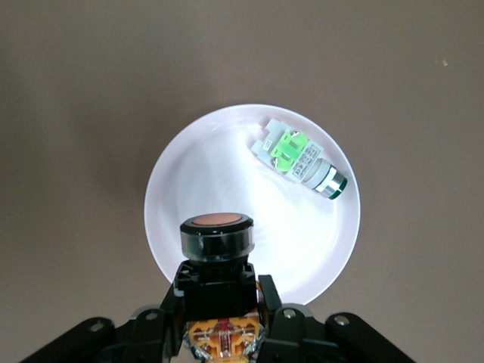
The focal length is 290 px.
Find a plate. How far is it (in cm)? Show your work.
Pixel: (207, 172)
Opposite edges: (149, 180), (359, 218)
Size in pixels = sqrt((359 - 149)**2 + (218 - 180)**2) = 213 px
Real size ~ 18.3 cm
Distance from the camera = focal length * real size / size in pixels = 290 * 18.3 / 213 = 24.9 cm
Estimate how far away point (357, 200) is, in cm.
25.2
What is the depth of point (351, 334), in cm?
10.0
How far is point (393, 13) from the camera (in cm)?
26.3
